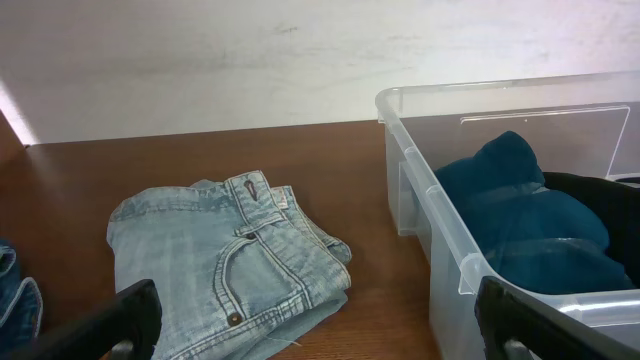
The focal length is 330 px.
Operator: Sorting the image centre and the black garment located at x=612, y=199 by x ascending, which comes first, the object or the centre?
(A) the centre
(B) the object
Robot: (A) the centre
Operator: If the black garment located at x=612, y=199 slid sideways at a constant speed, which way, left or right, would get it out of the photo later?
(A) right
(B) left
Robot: (B) left
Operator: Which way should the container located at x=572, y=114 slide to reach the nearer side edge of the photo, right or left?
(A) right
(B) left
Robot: (A) right
